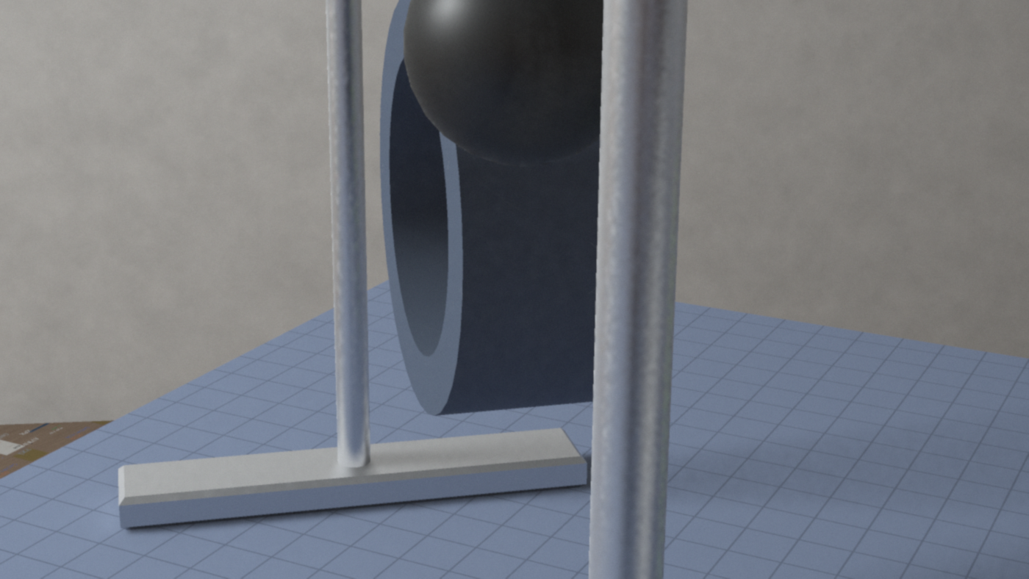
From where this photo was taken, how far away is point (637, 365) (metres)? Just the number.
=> 0.228
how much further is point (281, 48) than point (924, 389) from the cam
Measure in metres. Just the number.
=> 1.905
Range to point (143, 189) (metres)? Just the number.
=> 2.612
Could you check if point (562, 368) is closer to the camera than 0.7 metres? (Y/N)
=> Y
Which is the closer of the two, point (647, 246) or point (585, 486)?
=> point (647, 246)
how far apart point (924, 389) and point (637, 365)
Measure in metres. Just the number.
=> 0.463
